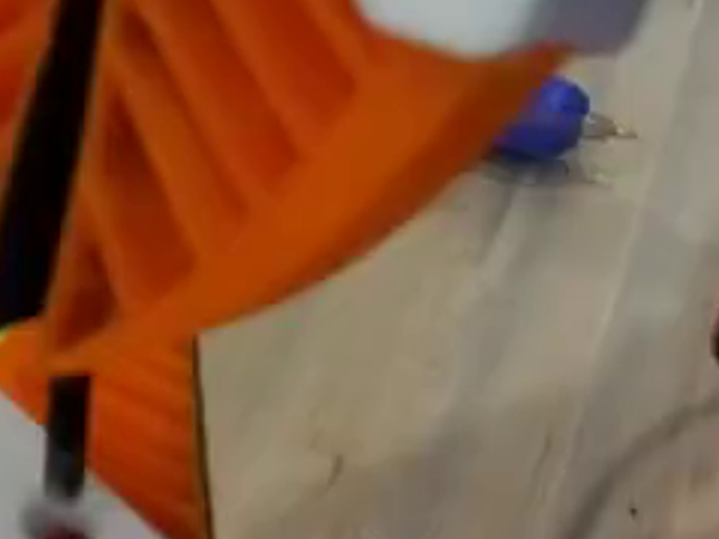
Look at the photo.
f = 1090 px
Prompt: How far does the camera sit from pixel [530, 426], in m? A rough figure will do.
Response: 0.41

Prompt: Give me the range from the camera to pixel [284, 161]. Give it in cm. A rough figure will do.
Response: 12

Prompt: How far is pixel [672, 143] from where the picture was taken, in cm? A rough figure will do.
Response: 59

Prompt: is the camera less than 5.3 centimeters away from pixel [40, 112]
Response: No

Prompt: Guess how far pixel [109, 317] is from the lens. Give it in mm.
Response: 129

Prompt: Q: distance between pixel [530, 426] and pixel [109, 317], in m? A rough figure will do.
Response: 0.30

